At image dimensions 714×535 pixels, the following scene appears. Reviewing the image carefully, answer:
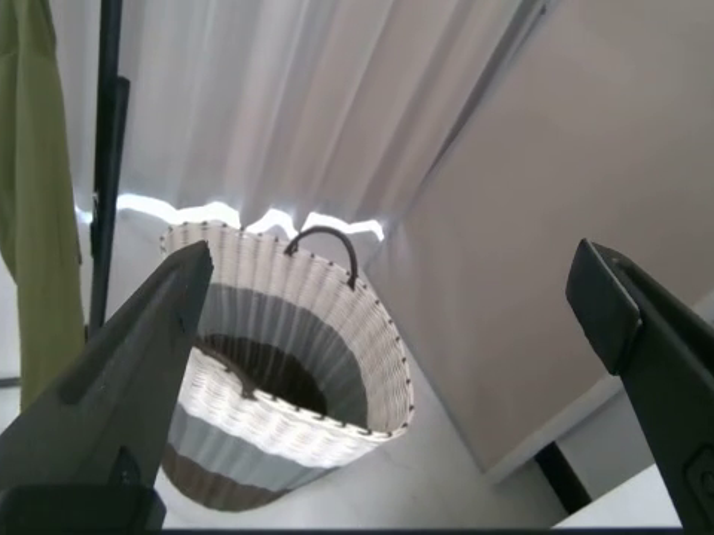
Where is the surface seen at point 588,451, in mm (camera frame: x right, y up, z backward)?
(559, -443, -1140)

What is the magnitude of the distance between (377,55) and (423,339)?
86.8cm

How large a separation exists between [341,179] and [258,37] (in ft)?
1.897

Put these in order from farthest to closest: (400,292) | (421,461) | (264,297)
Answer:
(400,292)
(421,461)
(264,297)

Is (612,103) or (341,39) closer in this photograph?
(612,103)

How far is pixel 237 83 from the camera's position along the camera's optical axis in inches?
51.65

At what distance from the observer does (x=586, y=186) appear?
1107mm

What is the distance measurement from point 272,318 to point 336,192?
0.810 meters

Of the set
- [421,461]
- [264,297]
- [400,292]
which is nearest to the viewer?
[264,297]

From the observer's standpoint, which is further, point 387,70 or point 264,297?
point 387,70

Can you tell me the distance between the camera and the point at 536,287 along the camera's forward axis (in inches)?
46.87

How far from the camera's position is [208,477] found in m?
0.867

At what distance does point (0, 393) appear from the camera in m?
0.950

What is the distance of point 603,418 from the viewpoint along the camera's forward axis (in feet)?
3.621

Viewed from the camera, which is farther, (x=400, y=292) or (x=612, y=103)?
(x=400, y=292)

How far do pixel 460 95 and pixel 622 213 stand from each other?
756 millimetres

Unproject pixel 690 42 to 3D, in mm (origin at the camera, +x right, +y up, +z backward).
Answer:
(674, 455, -947)

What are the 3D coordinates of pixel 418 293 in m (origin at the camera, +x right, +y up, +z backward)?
(0.200, -0.083, -1.538)

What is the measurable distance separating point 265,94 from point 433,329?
853 mm

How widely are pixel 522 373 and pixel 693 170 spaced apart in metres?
0.588

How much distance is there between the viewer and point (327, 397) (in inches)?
40.27

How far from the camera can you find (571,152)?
3.761ft

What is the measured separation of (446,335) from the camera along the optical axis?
4.651 feet
